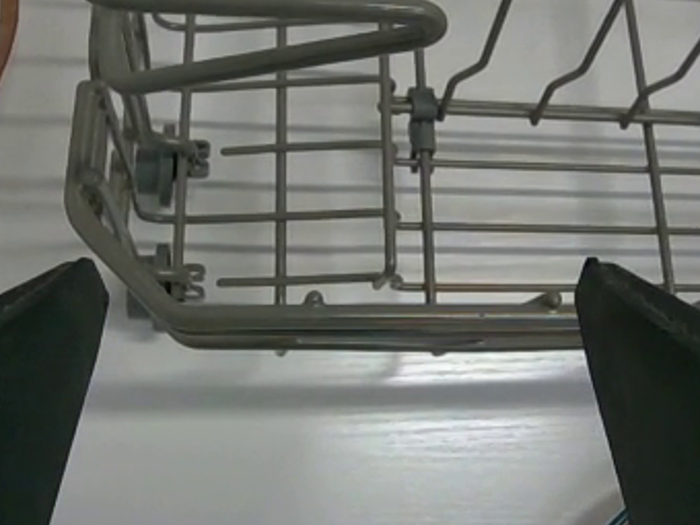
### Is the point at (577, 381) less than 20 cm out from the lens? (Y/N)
N

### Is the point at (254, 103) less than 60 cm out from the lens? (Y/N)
Y

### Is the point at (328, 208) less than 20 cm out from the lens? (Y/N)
N

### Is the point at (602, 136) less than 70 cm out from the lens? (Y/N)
Y

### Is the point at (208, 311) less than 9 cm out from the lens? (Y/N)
N

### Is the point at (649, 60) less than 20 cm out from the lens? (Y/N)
N

